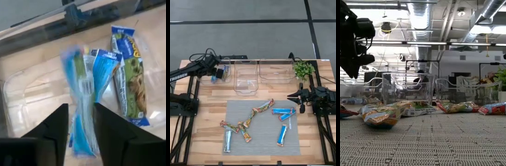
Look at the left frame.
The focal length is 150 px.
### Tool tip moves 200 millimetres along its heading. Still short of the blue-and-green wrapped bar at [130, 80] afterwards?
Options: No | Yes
No

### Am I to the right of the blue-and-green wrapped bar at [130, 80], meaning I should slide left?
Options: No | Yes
No

